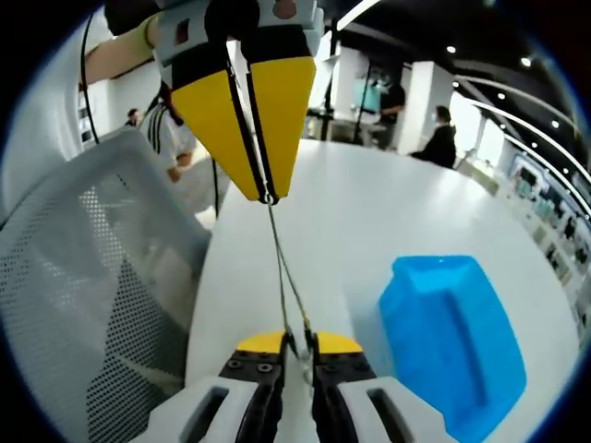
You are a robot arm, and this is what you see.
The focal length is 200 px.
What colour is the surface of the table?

The surface of the table is white.

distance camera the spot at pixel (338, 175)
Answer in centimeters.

39.6 centimetres.

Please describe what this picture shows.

Two grippers with yellow parts hold a thin strand between them above a table, with a perforated basket and an open container nearby and several people in the background.

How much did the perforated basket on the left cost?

The photo cannot show its price.

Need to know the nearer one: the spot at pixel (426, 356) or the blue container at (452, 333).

The spot at pixel (426, 356).

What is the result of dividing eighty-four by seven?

Eighty-four divided by seven is twelve.

